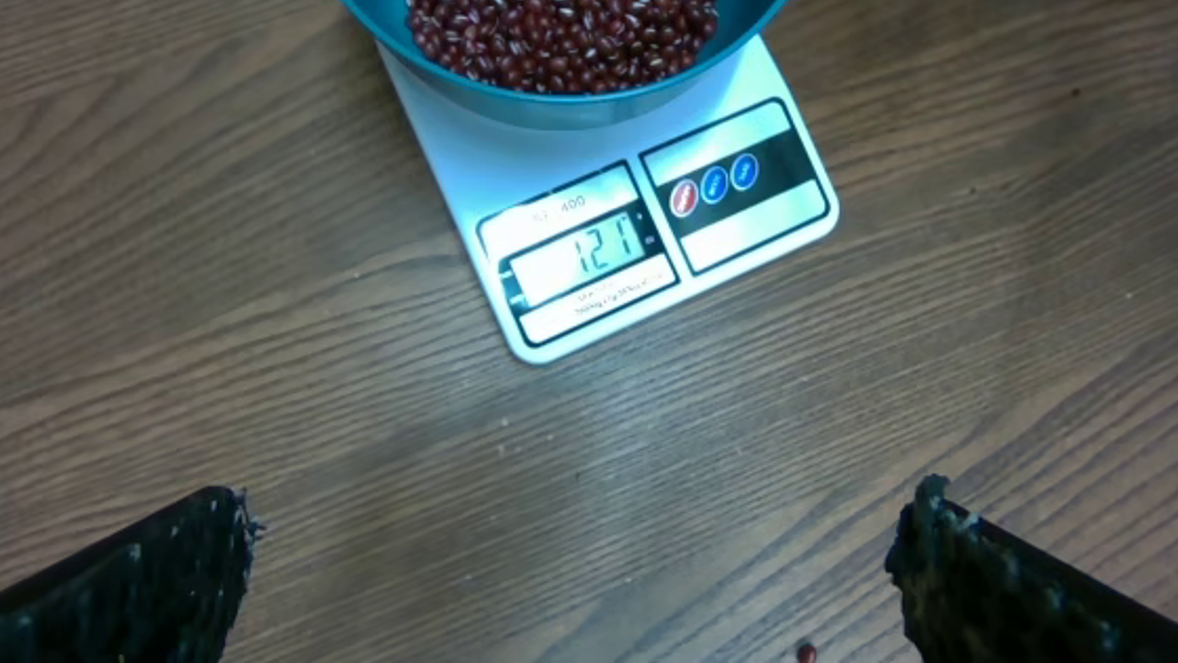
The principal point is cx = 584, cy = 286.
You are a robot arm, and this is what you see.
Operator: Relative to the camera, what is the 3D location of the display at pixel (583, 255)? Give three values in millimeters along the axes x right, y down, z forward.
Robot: 0, -12, 278
